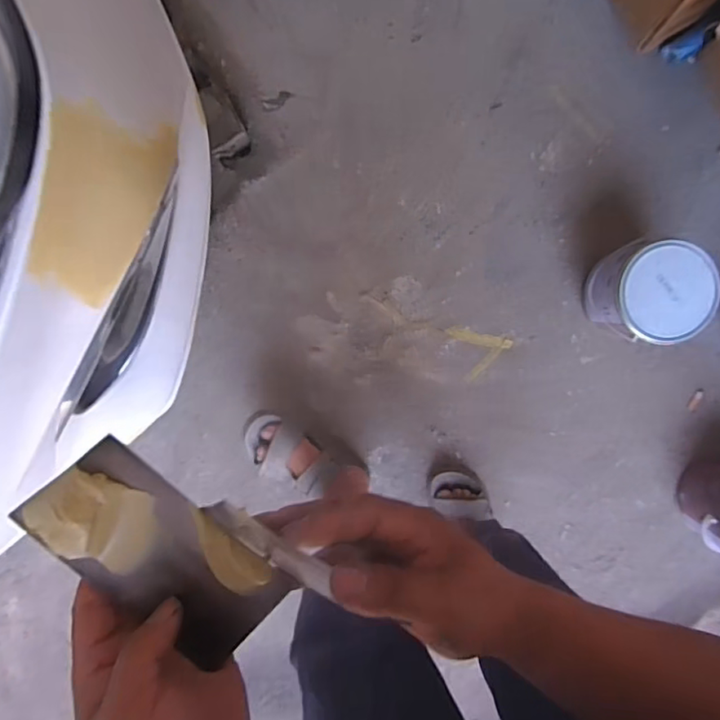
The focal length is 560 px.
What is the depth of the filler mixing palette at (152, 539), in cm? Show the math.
Opposite edges: (58, 476), (252, 631)
Physical span ≈ 13.2 cm
Span in pixels = √((252 − 58)² + (631 − 476)²) = 248 px
Depth = focal length × physical span ÷ span in pixels = 560 × 13.2 ÷ 248 = 29.8 cm
